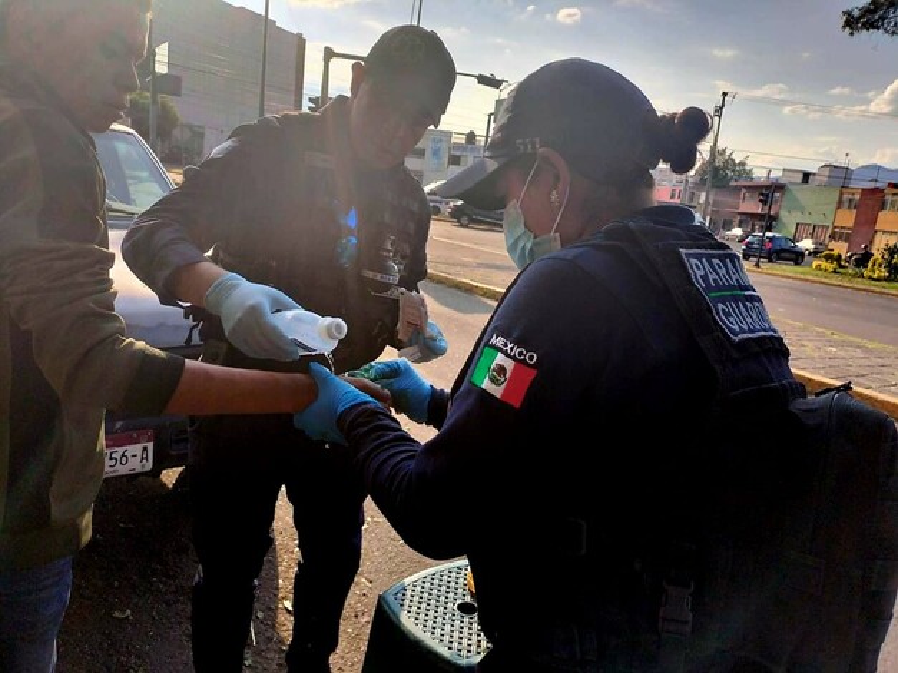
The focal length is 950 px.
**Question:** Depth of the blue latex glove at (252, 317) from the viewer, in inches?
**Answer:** 52.5 inches.

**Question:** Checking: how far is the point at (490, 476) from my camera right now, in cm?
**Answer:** 102.3 centimeters.

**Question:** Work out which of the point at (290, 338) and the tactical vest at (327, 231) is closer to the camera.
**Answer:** The point at (290, 338).

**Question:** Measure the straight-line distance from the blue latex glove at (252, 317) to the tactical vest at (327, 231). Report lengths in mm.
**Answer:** 266 millimeters.

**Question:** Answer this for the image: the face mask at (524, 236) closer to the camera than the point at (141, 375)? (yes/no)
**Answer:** No.

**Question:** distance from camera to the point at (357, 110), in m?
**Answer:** 1.568 meters.

